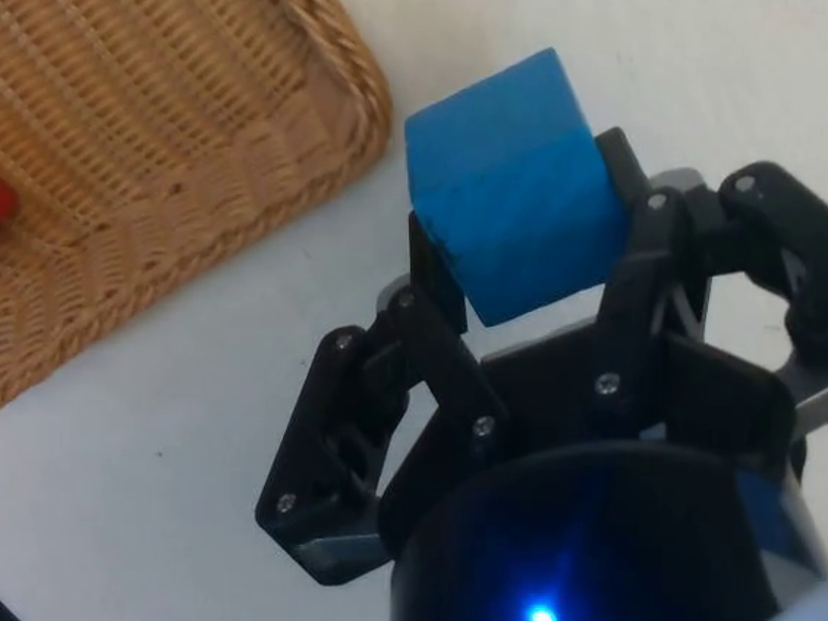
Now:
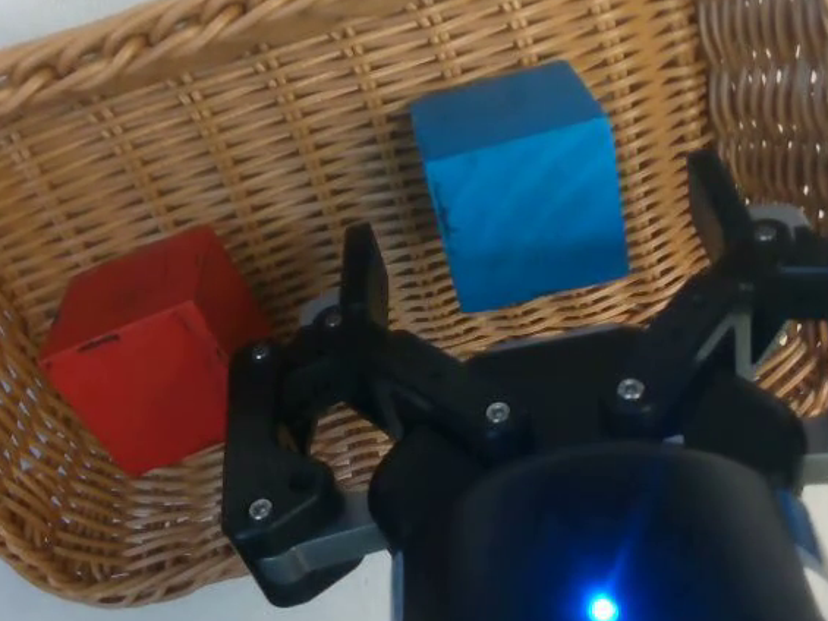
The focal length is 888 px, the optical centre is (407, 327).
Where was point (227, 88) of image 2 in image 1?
out of view
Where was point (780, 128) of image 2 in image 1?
out of view
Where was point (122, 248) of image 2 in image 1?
out of view
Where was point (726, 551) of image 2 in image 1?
on the gripper
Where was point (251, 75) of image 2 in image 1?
out of view
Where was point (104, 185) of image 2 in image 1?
out of view
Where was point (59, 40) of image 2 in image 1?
out of view
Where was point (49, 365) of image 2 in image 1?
out of view
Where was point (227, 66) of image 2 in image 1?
out of view
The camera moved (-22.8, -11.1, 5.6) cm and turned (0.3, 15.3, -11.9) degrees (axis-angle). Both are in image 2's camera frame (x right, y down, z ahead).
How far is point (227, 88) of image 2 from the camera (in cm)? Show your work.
Match in image 1: out of view, so can't triangulate
Depth by eye ≈ 26.9 cm
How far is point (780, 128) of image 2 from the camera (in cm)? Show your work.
Match in image 1: out of view, so can't triangulate
Depth by eye ≈ 25.7 cm
